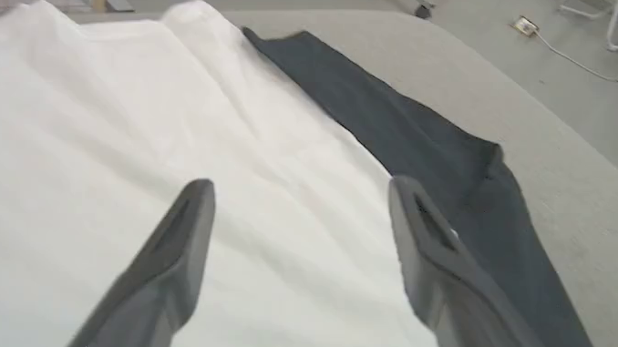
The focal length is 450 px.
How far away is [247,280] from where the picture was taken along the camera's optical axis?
218mm

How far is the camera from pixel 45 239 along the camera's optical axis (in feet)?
0.63

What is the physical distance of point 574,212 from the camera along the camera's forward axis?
0.40 metres

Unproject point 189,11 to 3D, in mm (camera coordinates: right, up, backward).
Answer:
(-99, 134, -361)

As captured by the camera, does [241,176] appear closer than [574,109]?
Yes

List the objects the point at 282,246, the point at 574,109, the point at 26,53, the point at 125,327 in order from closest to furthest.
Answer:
the point at 125,327, the point at 282,246, the point at 26,53, the point at 574,109

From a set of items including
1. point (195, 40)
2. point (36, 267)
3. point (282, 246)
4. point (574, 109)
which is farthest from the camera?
point (574, 109)

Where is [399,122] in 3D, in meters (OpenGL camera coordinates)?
(0.073, 0.042, -0.370)

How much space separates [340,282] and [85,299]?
0.405ft

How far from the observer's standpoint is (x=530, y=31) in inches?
80.05

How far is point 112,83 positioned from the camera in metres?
0.28

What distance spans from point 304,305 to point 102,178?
0.398 feet

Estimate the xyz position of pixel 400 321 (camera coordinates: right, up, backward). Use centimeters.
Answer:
(4.8, -7.7, -23.9)

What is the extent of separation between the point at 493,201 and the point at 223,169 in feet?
0.66

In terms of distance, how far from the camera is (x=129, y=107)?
0.27 metres

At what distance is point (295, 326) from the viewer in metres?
0.21

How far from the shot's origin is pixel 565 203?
40.2 cm

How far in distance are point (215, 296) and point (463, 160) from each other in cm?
24.1

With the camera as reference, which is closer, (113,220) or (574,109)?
(113,220)

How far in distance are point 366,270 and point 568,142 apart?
370 mm

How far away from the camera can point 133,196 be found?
0.737ft

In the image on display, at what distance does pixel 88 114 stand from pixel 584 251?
37.5 cm
